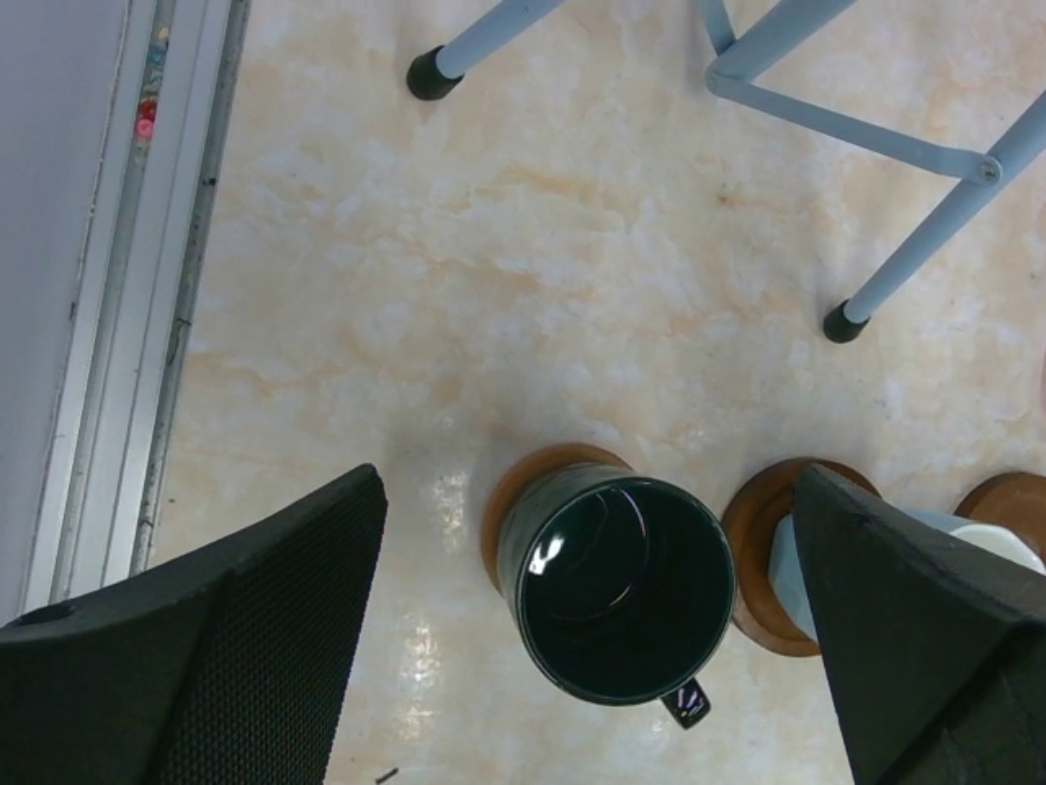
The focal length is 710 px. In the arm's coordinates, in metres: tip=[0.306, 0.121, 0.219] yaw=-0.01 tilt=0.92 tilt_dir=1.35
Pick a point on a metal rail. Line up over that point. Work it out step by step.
Metal rail: pixel (146, 295)
Spot straight below the gripper: (480, 440)
Gap right in the picture ≈ -0.147 m
Gap up in the picture ≈ 0.066 m
Picture right, in the arm's axes = (cos(yaw), sin(yaw)) = (cos(-0.01), sin(-0.01)) = (1.000, -0.010)
Picture up, in the arm's axes = (-sin(yaw), cos(yaw)) = (0.010, 1.000)
Move = gap right × picture right + gap up × picture up = -0.147 × (1.000, -0.010) + 0.066 × (0.010, 1.000) = (-0.146, 0.067) m
Goal = tip + move = (0.306, 0.121) + (-0.146, 0.067) = (0.160, 0.188) m
Distance to move = √((-0.146)² + 0.067²) = 0.161 m
Lined up before moving (within 0.02 m)? 0.161 ≥ 0.02, so no
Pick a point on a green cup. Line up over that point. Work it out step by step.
Green cup: pixel (625, 579)
Spot straight below the gripper: (480, 440)
Gap right in the picture ≈ 0.071 m
Gap up in the picture ≈ -0.070 m
Picture right, in the arm's axes = (cos(yaw), sin(yaw)) = (cos(-0.01), sin(-0.01)) = (1.000, -0.010)
Picture up, in the arm's axes = (-sin(yaw), cos(yaw)) = (0.010, 1.000)
Move = gap right × picture right + gap up × picture up = 0.071 × (1.000, -0.010) + (-0.070) × (0.010, 1.000) = (0.070, -0.071) m
Goal = tip + move = (0.306, 0.121) + (0.070, -0.071) = (0.376, 0.050) m
Distance to move = √(0.070² + (-0.071)²) = 0.100 m
Lined up before moving (within 0.02 m)? 0.100 ≥ 0.02, so no
